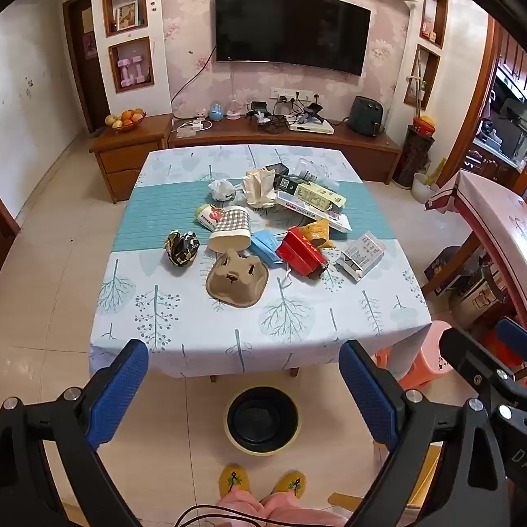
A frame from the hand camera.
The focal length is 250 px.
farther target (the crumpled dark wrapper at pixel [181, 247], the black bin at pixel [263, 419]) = black bin
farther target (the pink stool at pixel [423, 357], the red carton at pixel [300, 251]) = pink stool
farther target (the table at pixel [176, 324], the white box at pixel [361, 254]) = white box
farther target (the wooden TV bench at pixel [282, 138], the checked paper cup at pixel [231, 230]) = wooden TV bench
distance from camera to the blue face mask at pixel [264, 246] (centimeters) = 46.9
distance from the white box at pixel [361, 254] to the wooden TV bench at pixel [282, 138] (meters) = 1.312
